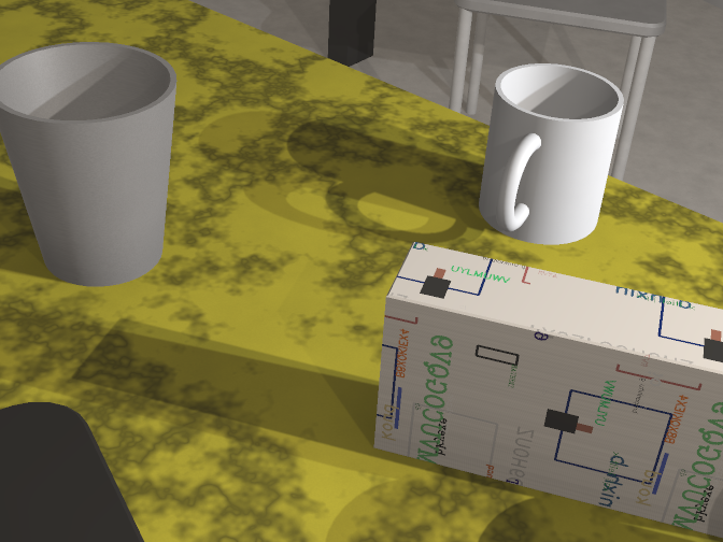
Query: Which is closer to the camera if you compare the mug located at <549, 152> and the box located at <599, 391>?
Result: The box.
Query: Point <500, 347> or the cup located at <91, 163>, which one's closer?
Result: Point <500, 347>.
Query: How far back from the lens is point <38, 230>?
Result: 528 mm.
